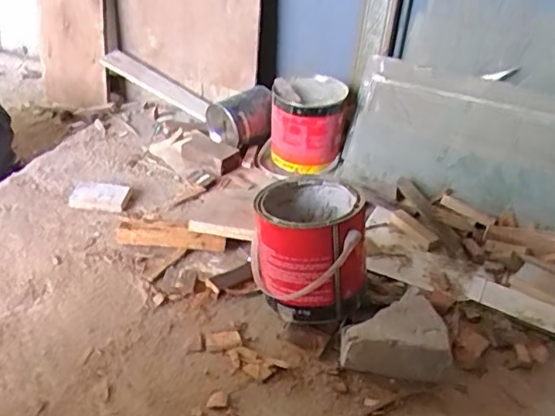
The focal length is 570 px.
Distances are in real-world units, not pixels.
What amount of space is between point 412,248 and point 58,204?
2.077 ft

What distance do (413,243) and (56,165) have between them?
70.7cm

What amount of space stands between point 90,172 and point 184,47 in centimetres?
38.3

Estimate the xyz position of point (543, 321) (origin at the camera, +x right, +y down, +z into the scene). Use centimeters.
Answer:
(39.3, 16.8, 84.4)

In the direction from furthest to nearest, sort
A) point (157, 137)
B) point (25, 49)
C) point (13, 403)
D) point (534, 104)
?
point (25, 49) > point (157, 137) > point (534, 104) > point (13, 403)

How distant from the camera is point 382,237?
1.01 m

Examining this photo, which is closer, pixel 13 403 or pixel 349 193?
pixel 13 403

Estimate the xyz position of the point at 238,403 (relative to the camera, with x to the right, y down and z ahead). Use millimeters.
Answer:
(-48, 239, 699)

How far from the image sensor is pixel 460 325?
0.84m

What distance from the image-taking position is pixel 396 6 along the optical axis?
1.08 metres

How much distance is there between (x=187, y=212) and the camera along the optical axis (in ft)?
3.39

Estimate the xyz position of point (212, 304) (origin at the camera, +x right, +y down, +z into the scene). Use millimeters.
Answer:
(-96, 141, 838)

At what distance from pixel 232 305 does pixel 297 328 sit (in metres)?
0.10

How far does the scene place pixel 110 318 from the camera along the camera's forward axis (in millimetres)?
806

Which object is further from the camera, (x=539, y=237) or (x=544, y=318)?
(x=539, y=237)

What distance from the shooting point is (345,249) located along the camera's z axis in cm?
72.8

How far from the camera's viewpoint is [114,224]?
964 mm

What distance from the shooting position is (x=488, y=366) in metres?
0.79

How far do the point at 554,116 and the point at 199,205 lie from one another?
70.2 centimetres

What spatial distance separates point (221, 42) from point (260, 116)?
207 mm

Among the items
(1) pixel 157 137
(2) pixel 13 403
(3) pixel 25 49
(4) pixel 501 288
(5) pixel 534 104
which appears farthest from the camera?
(3) pixel 25 49

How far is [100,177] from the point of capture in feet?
3.66
